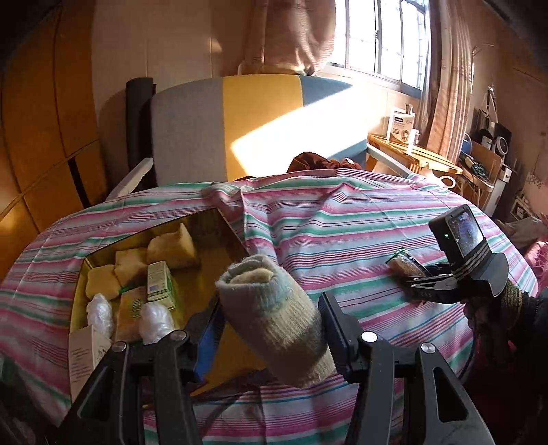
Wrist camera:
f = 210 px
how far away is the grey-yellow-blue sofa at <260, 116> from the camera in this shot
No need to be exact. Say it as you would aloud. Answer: Eighty-seven centimetres.
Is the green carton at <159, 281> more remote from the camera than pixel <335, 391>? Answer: Yes.
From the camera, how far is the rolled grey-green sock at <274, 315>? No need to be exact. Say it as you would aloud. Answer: Nine centimetres.
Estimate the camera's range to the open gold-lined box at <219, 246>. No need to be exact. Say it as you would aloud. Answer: Thirty-six centimetres.
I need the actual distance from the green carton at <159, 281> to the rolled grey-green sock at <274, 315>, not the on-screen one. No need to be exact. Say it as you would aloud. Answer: Twenty-three centimetres.
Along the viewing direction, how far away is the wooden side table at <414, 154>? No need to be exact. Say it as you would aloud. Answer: Ninety-three centimetres.
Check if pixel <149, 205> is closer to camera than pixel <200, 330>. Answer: No.
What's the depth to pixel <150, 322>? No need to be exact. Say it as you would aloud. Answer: Twenty centimetres.
